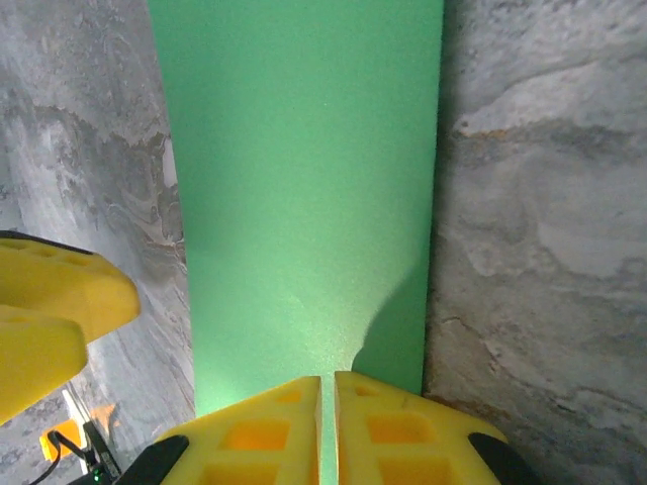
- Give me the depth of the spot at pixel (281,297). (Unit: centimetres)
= 10.7
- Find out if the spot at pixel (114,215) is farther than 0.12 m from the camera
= yes
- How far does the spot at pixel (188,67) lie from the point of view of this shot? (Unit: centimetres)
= 11.8
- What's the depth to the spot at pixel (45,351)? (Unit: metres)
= 0.104
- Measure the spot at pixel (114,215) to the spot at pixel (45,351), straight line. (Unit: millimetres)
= 118
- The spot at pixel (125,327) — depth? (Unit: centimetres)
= 24.5
